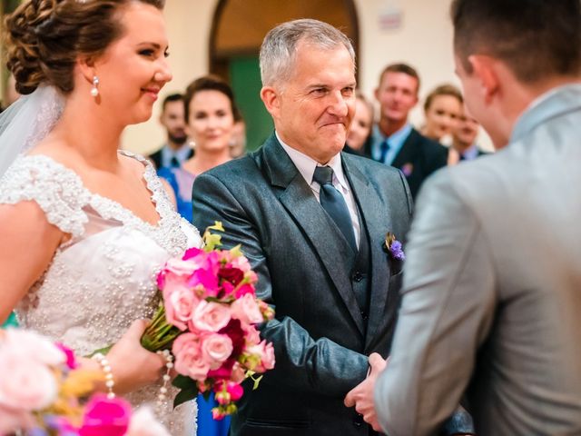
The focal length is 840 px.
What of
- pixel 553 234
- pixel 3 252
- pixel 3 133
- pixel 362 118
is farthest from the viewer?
pixel 362 118

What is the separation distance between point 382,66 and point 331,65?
6202mm

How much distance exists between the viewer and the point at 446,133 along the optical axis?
6.66 metres

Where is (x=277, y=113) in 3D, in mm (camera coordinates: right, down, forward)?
(-41, -327, 2635)

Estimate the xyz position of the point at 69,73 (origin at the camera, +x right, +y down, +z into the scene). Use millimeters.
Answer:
(-579, -379, 2195)

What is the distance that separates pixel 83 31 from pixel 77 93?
6.6 inches

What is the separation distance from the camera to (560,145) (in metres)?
1.49

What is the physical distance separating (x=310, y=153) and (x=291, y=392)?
28.4 inches

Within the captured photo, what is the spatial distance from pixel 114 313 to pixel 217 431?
1.79 meters

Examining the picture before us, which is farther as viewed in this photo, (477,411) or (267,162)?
(267,162)

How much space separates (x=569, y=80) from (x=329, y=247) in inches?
40.3

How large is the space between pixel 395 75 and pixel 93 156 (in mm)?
3987

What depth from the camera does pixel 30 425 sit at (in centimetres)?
134

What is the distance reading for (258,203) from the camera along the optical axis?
2.48 meters

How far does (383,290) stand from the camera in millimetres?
2463

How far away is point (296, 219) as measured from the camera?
2453mm

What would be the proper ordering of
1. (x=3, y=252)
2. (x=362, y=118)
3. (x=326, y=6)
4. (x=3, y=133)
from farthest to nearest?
(x=326, y=6) → (x=362, y=118) → (x=3, y=133) → (x=3, y=252)

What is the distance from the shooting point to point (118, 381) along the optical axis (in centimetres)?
199

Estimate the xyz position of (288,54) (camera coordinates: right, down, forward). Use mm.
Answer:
(-7, -504, 2580)

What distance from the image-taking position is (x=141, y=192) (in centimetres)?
242

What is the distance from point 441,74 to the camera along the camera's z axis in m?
8.19

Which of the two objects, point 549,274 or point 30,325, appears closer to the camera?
point 549,274

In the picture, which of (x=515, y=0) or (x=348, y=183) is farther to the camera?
(x=348, y=183)
